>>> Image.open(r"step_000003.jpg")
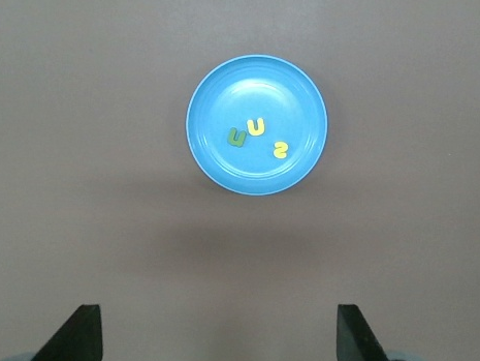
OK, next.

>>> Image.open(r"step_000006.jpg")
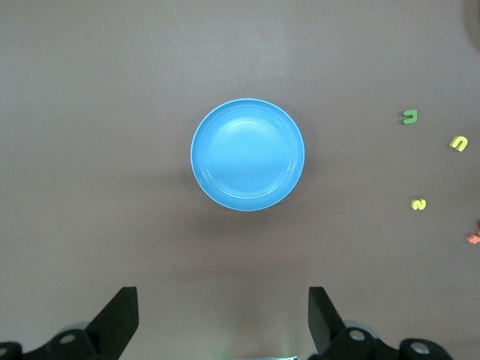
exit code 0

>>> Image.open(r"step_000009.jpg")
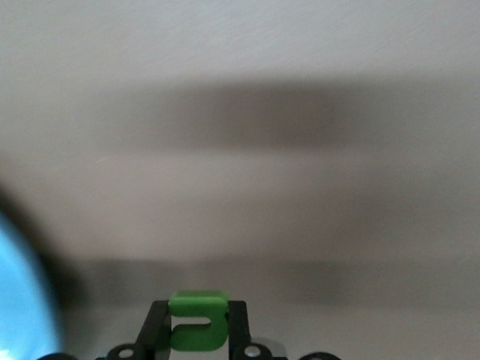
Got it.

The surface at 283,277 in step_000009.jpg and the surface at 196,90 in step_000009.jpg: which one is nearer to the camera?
surface at 196,90 in step_000009.jpg
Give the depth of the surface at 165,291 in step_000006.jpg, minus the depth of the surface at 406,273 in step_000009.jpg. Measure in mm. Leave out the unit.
408
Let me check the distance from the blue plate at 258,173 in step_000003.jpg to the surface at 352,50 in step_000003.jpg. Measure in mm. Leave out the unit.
220
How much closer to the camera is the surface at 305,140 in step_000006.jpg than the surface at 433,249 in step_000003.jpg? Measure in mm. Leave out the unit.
99
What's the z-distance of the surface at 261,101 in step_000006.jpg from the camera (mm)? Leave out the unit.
478
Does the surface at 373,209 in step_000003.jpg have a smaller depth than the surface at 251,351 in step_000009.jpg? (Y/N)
N
